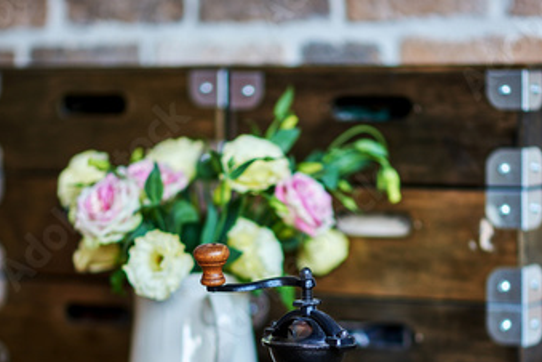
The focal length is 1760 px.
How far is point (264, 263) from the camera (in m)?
1.704
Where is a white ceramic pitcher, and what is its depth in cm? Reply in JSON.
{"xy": [194, 354], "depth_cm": 173.0}
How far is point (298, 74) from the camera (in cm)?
183.8
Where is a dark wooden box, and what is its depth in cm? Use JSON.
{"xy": [400, 287], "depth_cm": 180.0}
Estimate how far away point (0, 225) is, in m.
1.998
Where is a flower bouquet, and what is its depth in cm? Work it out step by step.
Pixel: (218, 202)
Opposite edges: (74, 225), (397, 176)
Size in pixels = sqrt((397 - 74)^2 + (225 - 176)^2) = 327 px
Actual size: about 31.8 cm
Distance from the camera = focal length * actual size / size in pixels = 1760 * 31.8 / 327 = 171.2 cm
